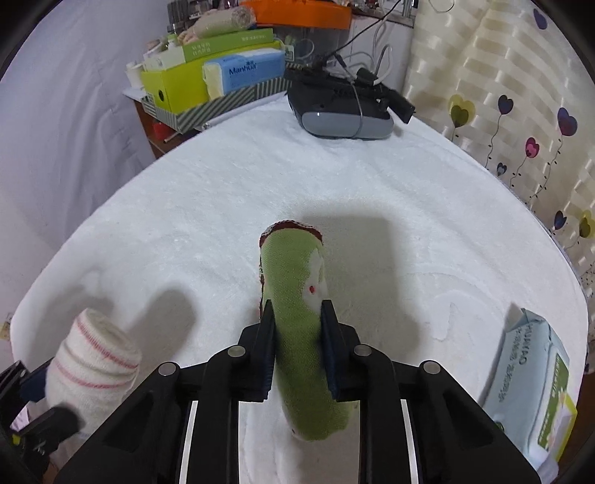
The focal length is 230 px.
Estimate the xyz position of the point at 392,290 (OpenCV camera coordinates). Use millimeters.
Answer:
(75, 32, 166)

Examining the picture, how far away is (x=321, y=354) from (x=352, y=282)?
3.35 inches

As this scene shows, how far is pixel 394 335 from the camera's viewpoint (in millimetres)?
148

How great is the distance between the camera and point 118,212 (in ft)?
0.65

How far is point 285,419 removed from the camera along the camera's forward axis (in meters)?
0.12

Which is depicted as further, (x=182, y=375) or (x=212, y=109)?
(x=212, y=109)

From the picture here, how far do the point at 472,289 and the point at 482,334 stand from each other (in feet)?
0.14

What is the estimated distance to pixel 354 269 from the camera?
6.84 inches

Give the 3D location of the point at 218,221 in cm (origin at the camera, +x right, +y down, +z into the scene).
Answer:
(-6.8, -2.4, 19.2)

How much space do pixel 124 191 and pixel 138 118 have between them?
0.80 meters

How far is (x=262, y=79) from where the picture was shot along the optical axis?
0.32 meters

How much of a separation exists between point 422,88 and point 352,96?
0.775ft

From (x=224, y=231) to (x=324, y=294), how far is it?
114mm

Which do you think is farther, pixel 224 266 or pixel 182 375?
pixel 224 266

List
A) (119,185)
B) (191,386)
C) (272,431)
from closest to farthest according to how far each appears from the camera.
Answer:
(191,386) < (272,431) < (119,185)

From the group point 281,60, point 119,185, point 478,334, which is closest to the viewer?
point 478,334

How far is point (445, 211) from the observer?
0.692 feet

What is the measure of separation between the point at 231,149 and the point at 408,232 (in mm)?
215

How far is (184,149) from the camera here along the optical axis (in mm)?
249

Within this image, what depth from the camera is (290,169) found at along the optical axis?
0.752 ft

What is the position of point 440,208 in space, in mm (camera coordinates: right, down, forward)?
(159, -45, 213)

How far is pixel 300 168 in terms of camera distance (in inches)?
9.10

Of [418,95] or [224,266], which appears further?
[418,95]
